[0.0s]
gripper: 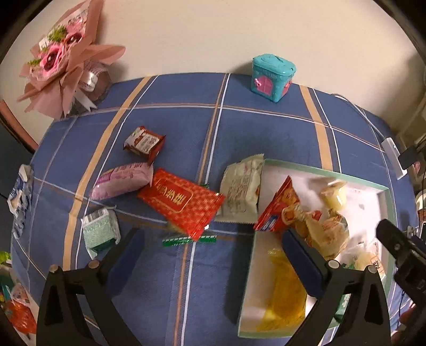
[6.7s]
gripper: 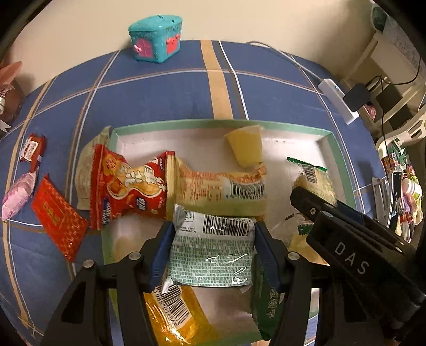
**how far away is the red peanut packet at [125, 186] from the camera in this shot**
0.116m.

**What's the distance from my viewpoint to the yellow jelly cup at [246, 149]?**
0.162m.

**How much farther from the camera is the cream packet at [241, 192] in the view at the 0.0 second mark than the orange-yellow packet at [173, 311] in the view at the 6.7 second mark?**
0.095m.

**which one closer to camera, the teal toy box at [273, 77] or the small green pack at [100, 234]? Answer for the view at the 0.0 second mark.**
The small green pack.

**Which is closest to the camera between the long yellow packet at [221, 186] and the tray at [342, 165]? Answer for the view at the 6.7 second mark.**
The long yellow packet.

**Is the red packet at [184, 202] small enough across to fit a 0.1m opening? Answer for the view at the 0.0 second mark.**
Yes.

